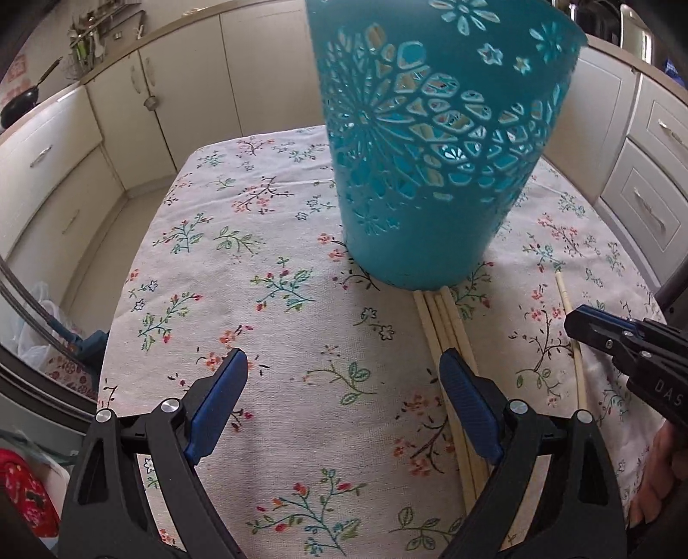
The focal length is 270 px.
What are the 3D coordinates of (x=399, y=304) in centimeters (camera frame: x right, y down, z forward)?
(3.3, 1.5, 15.2)

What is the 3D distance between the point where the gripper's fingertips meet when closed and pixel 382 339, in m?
0.023

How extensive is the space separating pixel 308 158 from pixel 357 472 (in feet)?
0.884

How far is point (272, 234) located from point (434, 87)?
153 millimetres

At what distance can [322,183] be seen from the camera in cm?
22.7

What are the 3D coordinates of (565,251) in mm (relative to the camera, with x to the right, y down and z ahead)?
(198, -24, 171)

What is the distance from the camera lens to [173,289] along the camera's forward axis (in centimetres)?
15.9

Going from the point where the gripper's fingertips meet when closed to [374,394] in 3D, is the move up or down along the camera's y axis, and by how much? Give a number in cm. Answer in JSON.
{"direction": "down", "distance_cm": 2.1}

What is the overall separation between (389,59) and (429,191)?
0.053 meters

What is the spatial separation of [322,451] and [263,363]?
55 mm

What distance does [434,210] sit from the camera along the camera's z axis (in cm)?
10.3

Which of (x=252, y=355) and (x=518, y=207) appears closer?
(x=252, y=355)

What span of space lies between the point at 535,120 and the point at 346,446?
155mm

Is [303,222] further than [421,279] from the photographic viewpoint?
Yes

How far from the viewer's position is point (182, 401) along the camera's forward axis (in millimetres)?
70

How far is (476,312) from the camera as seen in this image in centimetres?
14.4

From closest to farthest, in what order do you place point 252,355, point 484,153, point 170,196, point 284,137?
point 484,153
point 252,355
point 170,196
point 284,137

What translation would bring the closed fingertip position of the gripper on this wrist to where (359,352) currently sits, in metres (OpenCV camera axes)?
(0.009, 0.003, 0.003)

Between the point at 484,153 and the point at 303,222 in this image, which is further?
the point at 303,222

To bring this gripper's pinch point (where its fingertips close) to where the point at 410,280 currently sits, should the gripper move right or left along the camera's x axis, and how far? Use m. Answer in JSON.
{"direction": "right", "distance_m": 0.039}

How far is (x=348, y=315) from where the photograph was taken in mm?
148

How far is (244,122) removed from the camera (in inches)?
35.21

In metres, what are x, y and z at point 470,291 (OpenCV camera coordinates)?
(0.081, 0.008, 0.154)

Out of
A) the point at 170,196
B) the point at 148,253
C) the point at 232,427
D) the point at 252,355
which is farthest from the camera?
the point at 170,196

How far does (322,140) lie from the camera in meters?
0.283

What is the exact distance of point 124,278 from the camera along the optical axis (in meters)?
0.740
